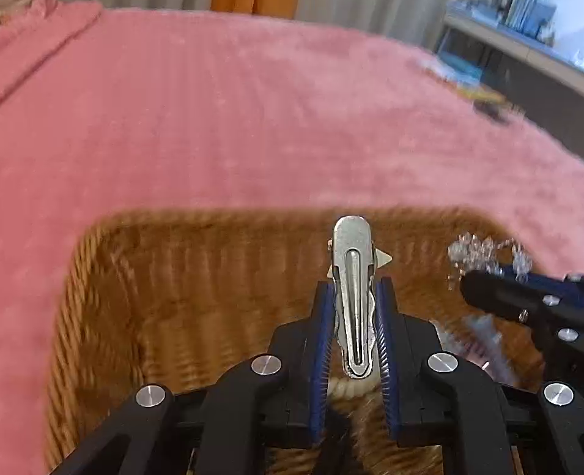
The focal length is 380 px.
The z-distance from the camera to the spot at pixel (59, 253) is 24.2 cm.
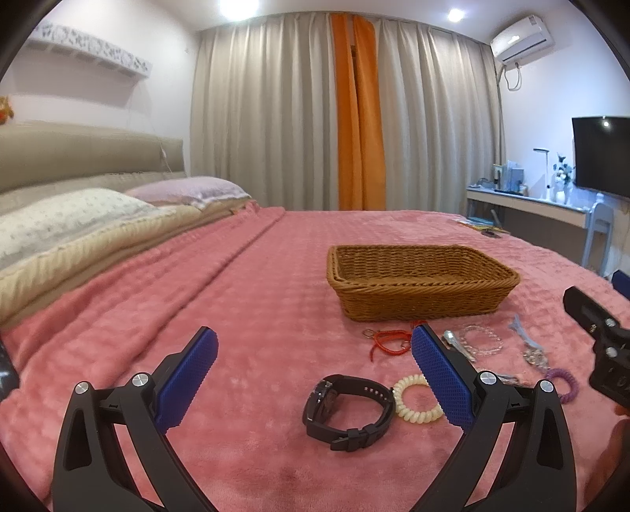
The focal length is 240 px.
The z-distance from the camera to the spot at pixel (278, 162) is 193.6 cm.
